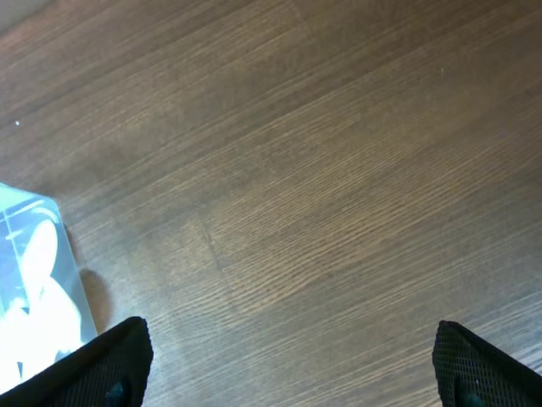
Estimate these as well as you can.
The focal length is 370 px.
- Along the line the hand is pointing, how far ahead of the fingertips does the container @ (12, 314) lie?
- 7.1 inches
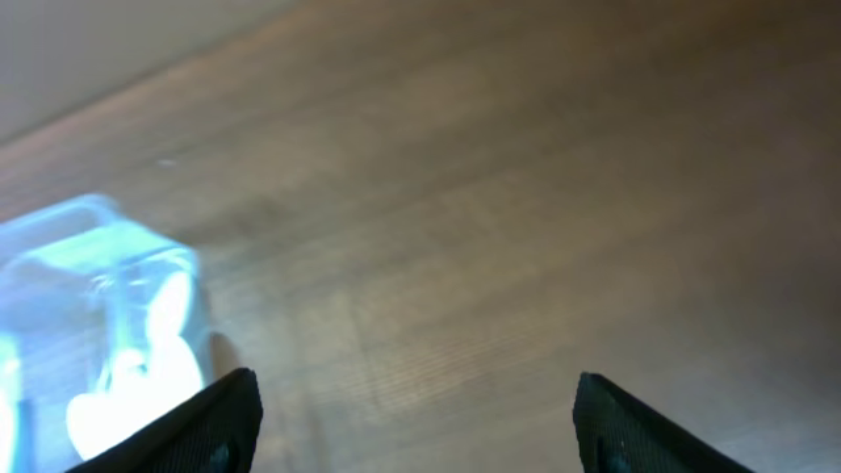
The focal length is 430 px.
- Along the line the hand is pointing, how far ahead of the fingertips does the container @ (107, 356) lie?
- 8.1 inches
